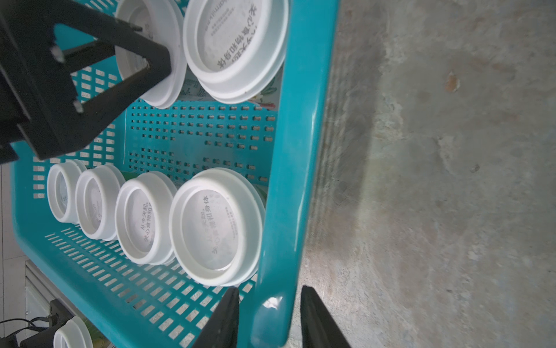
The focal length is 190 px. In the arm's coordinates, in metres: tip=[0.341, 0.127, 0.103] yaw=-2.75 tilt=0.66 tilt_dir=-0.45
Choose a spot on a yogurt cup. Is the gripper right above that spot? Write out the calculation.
Yogurt cup: pixel (217, 210)
Going straight down, the gripper lands at: (271, 295)
Offset right in the picture ~ -0.048 m
Offset up in the picture ~ 0.033 m
Picture right, in the arm's axes = (cos(yaw), sin(yaw)) = (cos(-2.75), sin(-2.75)) = (-0.924, -0.382)
Picture up, in the arm's axes = (-sin(yaw), cos(yaw)) = (0.382, -0.924)
Move = offset right * picture right + offset up * picture up = -0.048 * (-0.924, -0.382) + 0.033 * (0.382, -0.924) = (0.057, -0.012) m
Target = tip + move = (0.341, 0.127) + (0.057, -0.012) = (0.398, 0.115) m
Distance to move = sqrt(0.057**2 + (-0.012)**2) = 0.058 m
Lined up (within 0.02 m)? 0.058 >= 0.02, so no
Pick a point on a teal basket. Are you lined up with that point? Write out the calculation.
Teal basket: pixel (145, 305)
Going straight down, the gripper lands at: (271, 295)
Offset right in the picture ~ -0.112 m
Offset up in the picture ~ -0.038 m
Picture right, in the arm's axes = (cos(yaw), sin(yaw)) = (cos(-2.75), sin(-2.75)) = (-0.924, -0.382)
Picture up, in the arm's axes = (-sin(yaw), cos(yaw)) = (0.382, -0.924)
Move = offset right * picture right + offset up * picture up = -0.112 * (-0.924, -0.382) + (-0.038) * (0.382, -0.924) = (0.089, 0.078) m
Target = tip + move = (0.341, 0.127) + (0.089, 0.078) = (0.430, 0.205) m
Distance to move = sqrt(0.089**2 + 0.078**2) = 0.118 m
Lined up (within 0.02 m)? 0.118 >= 0.02, so no
